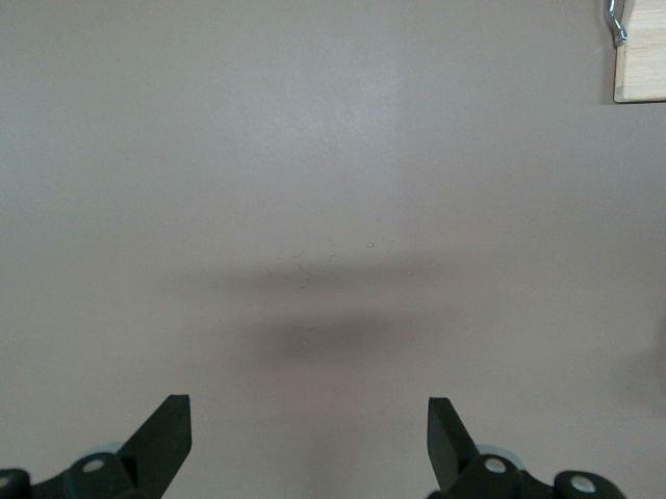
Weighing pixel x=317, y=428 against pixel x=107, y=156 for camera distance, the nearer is pixel x=107, y=156.
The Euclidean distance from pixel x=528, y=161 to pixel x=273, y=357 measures 39.3 cm.
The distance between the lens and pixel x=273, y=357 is 51.8 cm.
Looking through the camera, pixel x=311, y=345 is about 51.5 cm away.
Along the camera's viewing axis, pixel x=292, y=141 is 46.4 cm out.
